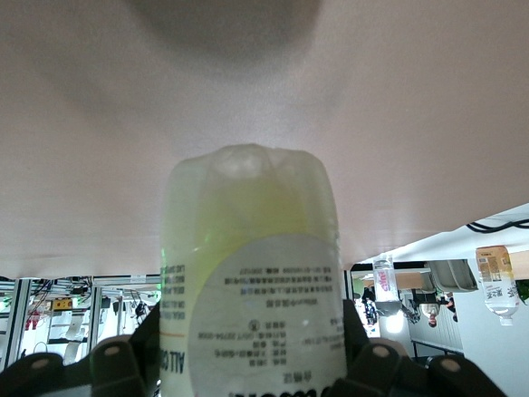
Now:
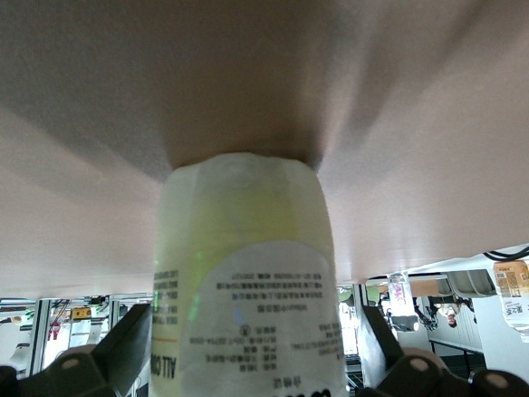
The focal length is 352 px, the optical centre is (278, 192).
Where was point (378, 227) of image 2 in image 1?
[366, 164]
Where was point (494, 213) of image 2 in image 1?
[479, 148]
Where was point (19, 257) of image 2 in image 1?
[3, 192]
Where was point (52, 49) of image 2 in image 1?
out of view
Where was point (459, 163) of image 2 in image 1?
[448, 46]
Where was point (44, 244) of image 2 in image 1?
[31, 166]
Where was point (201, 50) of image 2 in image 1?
out of view
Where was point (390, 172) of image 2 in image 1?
[382, 57]
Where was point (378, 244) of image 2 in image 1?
[365, 197]
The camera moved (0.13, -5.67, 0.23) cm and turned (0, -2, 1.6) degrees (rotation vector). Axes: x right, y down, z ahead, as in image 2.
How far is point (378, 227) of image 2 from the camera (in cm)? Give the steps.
In image 1: (366, 164)
Lens distortion: small
Without the rotation = (366, 164) rotated by (0, 2, -1.6) degrees = (378, 161)
Parallax in y = 161 - 227 = -66 px
Pixels from centre = 161 - 192 = -31 px
Depth = (focal length * move down - pixels from centre * move ahead) / parallax = (352 * (-5.67) - (-31) * 0.23) / (-66) = (-1995.84 - (-7.13)) / (-66) = -1988.71 / (-66) = 30.1 cm
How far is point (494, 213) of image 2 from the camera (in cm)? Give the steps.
In image 1: (479, 148)
Lens distortion: small
Without the rotation = (479, 148) rotated by (0, 2, -1.6) degrees = (494, 141)
Parallax in y = 141 - 213 = -72 px
Pixels from centre = 141 - 192 = -51 px
Depth = (focal length * move down - pixels from centre * move ahead) / parallax = (352 * (-5.67) - (-51) * 0.23) / (-72) = (-1995.84 - (-11.73)) / (-72) = -1984.11 / (-72) = 27.6 cm
